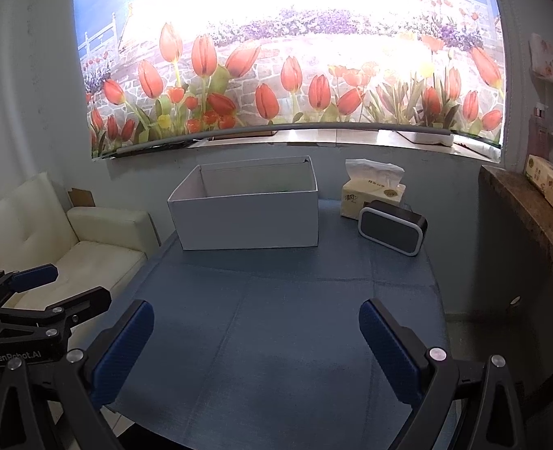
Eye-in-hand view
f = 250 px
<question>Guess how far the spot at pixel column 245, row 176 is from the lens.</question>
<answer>Maybe 0.628 m.</answer>
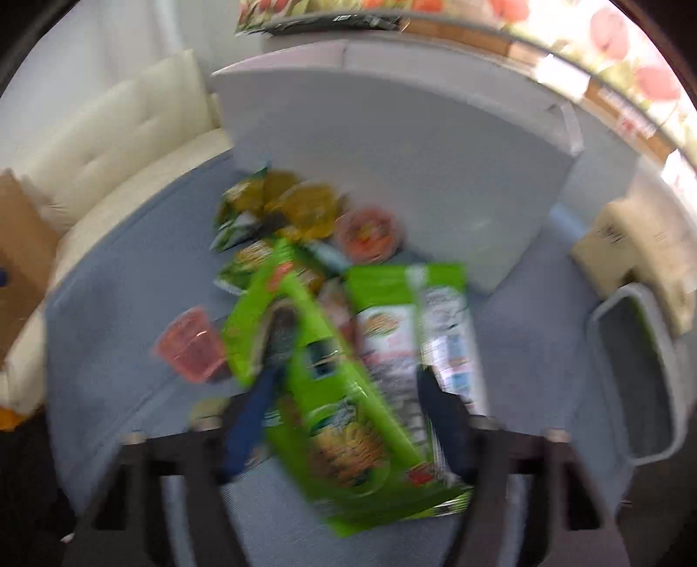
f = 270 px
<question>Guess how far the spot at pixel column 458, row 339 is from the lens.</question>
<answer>Maybe 0.138 m.</answer>
